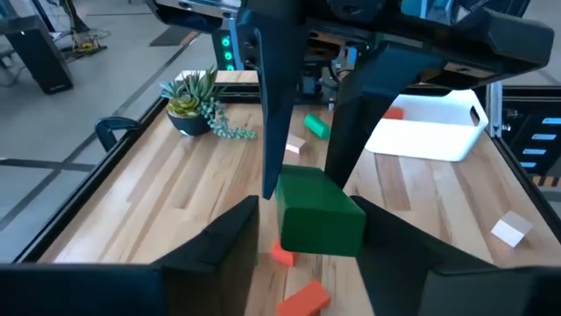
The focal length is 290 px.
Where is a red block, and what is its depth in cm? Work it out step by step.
Pixel: (279, 257)
Opposite edges: (272, 246), (295, 263)
Apparent size = √((295 - 272)² + (263 - 246)²) = 29 px
Real size ≈ 3.7 cm
Depth = focal length · real size / apparent size = 290 · 3.7 / 29 = 37.0 cm
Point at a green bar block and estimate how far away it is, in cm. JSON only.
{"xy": [314, 123], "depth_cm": 59.3}
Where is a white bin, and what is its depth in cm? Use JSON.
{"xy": [435, 134], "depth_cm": 47.9}
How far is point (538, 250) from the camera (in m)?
0.38
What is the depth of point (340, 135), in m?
0.14
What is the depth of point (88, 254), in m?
0.41
